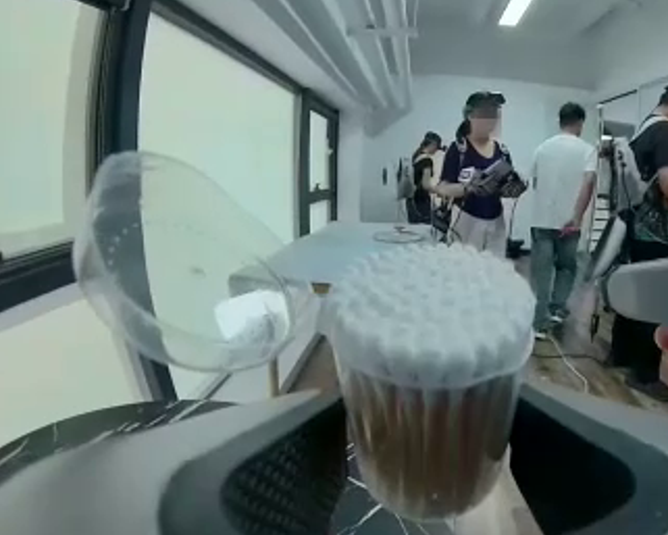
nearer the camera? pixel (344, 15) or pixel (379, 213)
pixel (344, 15)

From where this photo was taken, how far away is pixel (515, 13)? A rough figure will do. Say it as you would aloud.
two hundred fifteen centimetres

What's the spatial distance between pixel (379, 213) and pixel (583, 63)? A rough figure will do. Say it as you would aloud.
three hundred seventy-seven centimetres

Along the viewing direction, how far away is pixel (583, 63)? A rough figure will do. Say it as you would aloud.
two hundred ninety-three centimetres

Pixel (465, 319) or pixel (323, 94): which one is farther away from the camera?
pixel (323, 94)

